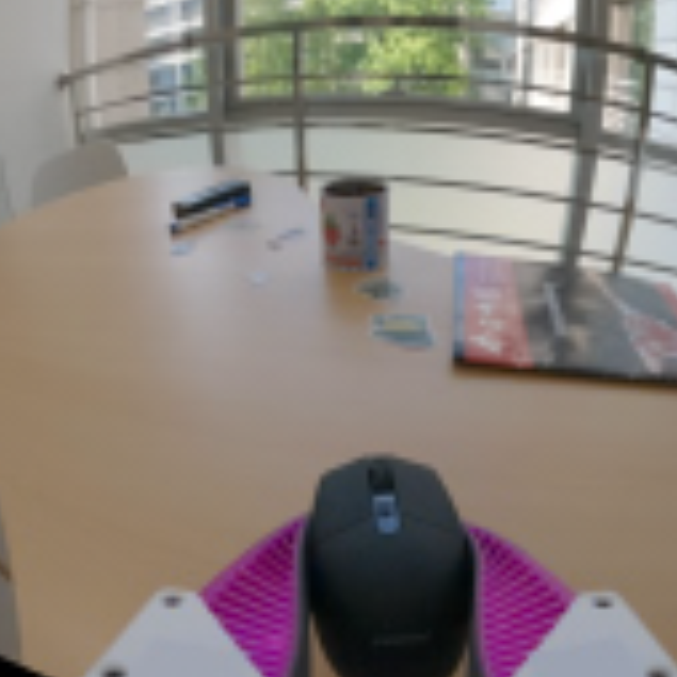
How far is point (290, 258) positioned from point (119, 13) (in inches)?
90.19

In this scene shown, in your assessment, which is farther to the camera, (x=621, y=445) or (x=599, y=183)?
(x=599, y=183)

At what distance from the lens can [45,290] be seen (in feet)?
1.713

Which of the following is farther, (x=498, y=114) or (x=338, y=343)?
(x=498, y=114)

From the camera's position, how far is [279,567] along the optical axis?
0.117 m

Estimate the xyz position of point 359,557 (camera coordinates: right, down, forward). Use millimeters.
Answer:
(5, 59, 117)

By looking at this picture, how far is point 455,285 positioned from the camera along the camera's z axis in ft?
1.479

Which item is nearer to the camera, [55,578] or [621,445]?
[55,578]

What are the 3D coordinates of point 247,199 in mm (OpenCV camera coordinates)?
(-146, -219, 710)

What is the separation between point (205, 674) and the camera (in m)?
0.070

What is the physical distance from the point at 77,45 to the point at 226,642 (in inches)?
110.07

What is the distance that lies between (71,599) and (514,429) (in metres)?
0.300

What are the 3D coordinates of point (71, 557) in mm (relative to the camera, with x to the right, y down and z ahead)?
(-163, 126, 220)

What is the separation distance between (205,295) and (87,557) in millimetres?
300

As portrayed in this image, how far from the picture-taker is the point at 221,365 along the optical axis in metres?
0.371

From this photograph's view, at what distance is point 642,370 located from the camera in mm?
326

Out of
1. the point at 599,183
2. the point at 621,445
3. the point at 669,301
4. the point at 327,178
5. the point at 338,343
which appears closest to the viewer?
the point at 621,445

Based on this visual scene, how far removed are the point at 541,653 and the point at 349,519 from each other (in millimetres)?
68

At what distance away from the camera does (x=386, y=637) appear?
0.340ft

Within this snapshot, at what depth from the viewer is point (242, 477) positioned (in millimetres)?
274

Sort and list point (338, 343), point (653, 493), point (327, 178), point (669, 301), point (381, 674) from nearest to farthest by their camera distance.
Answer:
point (381, 674)
point (653, 493)
point (338, 343)
point (669, 301)
point (327, 178)

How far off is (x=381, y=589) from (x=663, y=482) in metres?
0.240

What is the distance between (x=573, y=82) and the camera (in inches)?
53.28
